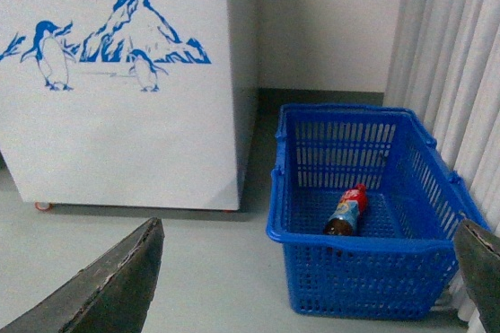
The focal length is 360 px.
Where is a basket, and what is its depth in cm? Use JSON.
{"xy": [366, 284], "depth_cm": 59.9}
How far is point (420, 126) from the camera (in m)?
0.77
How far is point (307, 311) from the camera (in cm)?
66.6
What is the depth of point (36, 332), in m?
0.06
